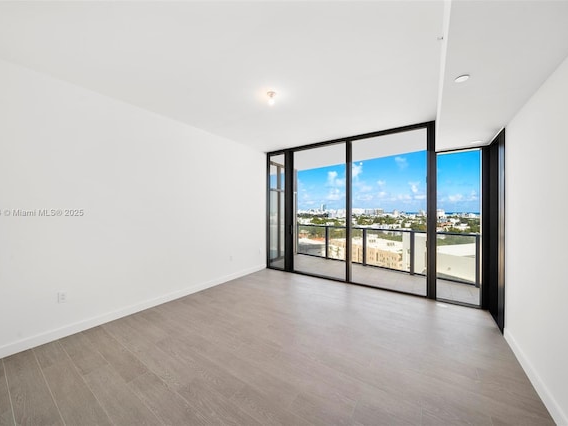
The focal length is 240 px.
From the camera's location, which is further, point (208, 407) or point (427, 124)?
point (427, 124)

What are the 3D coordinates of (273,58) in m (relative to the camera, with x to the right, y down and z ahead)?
(-0.10, -1.36, 2.07)

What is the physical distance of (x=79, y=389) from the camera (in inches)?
66.4

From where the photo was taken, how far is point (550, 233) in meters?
1.70

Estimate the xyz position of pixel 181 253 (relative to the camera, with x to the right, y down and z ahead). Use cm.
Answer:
(-159, 62, 358)

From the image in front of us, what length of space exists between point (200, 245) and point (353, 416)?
10.1 feet

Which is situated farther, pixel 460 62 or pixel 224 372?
pixel 224 372

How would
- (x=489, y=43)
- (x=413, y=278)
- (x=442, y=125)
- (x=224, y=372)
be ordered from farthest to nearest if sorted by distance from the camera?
(x=413, y=278)
(x=442, y=125)
(x=224, y=372)
(x=489, y=43)

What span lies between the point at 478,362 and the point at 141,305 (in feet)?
12.1

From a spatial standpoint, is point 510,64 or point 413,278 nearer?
point 510,64

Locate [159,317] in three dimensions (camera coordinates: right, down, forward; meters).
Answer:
(-1.55, 1.29, 2.86)

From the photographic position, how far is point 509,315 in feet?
8.06

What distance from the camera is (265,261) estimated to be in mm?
5415

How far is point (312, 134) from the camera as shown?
163 inches

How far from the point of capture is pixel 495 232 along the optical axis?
9.96 feet

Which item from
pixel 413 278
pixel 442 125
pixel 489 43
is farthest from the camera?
pixel 413 278

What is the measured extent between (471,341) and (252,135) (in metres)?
4.03

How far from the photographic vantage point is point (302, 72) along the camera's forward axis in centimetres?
228

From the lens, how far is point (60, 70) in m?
2.20

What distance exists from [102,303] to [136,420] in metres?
1.73

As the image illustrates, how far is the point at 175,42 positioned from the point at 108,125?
5.00ft

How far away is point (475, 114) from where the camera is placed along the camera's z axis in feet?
7.56

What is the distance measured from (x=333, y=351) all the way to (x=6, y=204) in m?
3.28
